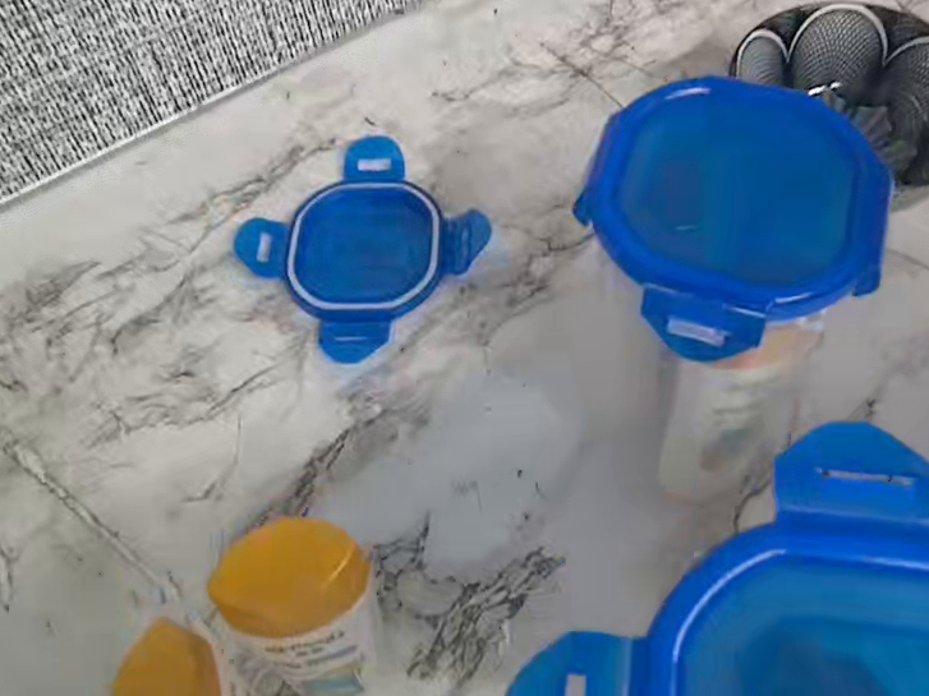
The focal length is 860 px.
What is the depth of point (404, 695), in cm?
31.2
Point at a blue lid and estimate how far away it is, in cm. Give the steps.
Pixel: (366, 252)
Edge pixels: (295, 300), (419, 187)
Size in pixels = sqrt((419 - 295)**2 + (300 - 187)**2) = 168 px
Real size ~ 8.2 cm
Distance = focal length * real size / size in pixels = 860 * 8.2 / 168 = 42.0 cm
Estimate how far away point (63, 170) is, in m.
0.490
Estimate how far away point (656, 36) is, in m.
0.496
